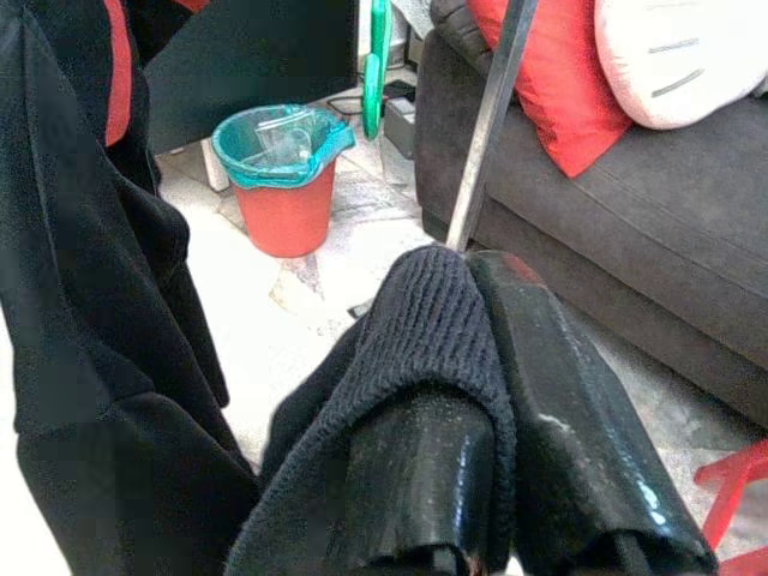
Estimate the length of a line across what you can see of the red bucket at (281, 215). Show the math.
Actual size ~ 19.1 cm
Endpoints: (245, 224), (331, 205)
Size in pixels = sqrt((331 - 245)**2 + (224 - 205)**2) = 88 px
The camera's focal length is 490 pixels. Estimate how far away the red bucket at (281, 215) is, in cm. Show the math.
Distance from the camera = focal length * actual size / size in pixels = 490 * 19.1 / 88 = 106.4 cm
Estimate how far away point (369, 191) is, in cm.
123.5
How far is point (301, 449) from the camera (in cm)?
6.4
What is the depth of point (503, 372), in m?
0.06
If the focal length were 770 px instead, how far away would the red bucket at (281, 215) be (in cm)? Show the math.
Distance from the camera = focal length * actual size / size in pixels = 770 * 19.1 / 88 = 167.1 cm
